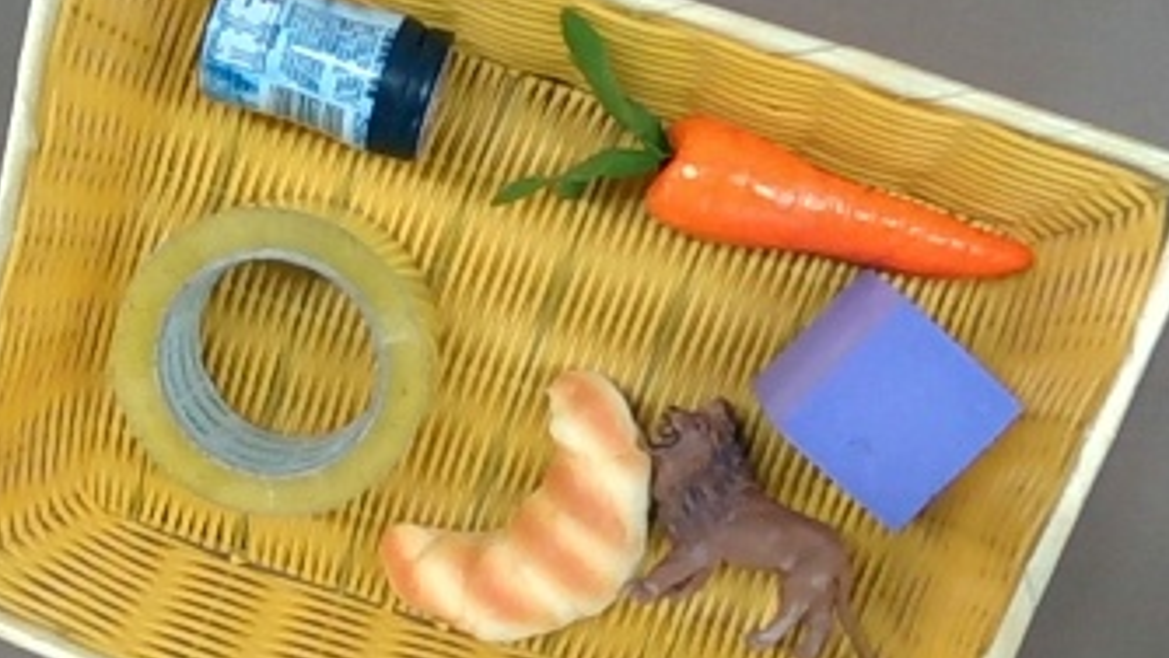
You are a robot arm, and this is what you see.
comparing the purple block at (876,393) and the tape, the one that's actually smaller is the purple block.
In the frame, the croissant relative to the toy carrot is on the left.
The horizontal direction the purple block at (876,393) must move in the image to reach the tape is left.
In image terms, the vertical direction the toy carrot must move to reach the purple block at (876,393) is down.
